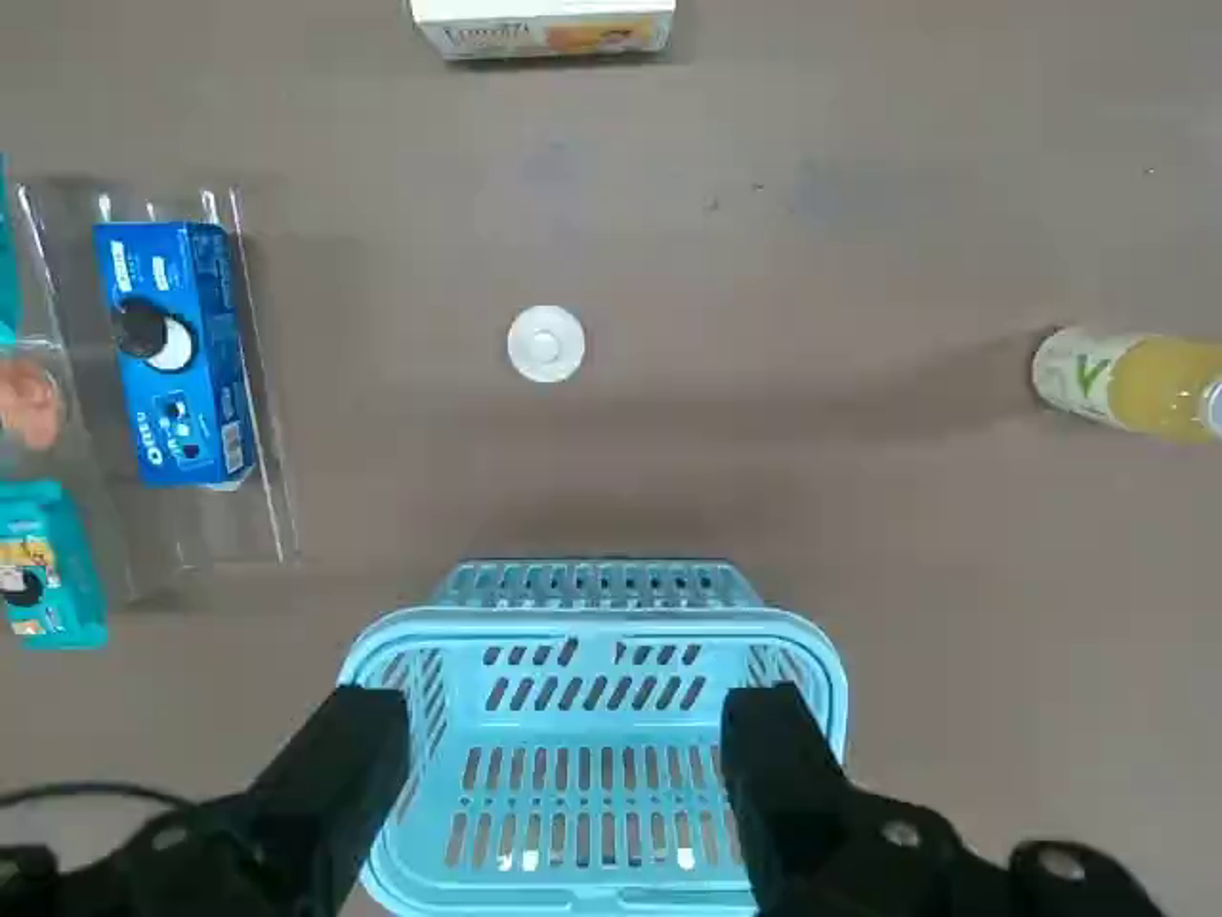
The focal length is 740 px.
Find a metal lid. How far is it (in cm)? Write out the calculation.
Position in the image: (545, 344)
Endpoints: (506, 344), (585, 344)
Span in the image = 585 - 506 = 79 px
Actual span: about 6.0 cm
Depth = focal length * actual span / span in the image = 740 * 6.0 / 79 = 56.2 cm
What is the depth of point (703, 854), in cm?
54.4
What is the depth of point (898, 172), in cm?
54.6
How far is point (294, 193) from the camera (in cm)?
54.2
